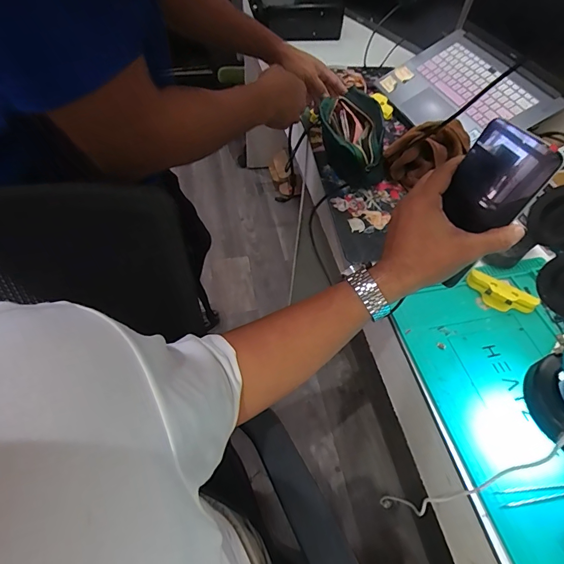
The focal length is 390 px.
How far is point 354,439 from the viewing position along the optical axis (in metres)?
1.17

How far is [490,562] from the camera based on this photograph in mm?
406

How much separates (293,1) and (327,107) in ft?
2.52

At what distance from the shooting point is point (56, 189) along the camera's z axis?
353 millimetres

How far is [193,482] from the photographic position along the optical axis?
23.5cm

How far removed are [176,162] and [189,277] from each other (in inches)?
5.77

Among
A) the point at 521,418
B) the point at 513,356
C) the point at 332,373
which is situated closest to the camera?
the point at 521,418

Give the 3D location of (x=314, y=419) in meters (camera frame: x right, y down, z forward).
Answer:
(0.102, 0.431, 1.215)

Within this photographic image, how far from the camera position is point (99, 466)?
168mm

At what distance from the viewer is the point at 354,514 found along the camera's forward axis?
1.08 m

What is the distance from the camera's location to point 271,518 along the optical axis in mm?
1085

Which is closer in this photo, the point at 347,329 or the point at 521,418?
the point at 347,329

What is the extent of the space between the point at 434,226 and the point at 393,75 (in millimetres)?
693

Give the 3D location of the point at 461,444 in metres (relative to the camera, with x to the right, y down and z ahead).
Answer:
(0.204, 0.185, 0.443)

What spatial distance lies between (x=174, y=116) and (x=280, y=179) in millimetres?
1429

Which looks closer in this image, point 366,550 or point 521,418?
point 521,418

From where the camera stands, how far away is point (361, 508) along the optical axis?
1083 mm

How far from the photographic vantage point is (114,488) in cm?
17.2

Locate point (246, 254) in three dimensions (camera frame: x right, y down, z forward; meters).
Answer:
(-0.159, -0.123, 1.723)

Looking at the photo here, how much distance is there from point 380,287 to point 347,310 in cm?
4.0

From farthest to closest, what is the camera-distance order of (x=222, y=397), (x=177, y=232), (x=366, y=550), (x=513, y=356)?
(x=366, y=550)
(x=513, y=356)
(x=177, y=232)
(x=222, y=397)

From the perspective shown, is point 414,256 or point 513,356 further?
point 513,356

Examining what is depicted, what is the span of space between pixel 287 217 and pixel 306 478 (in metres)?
1.29
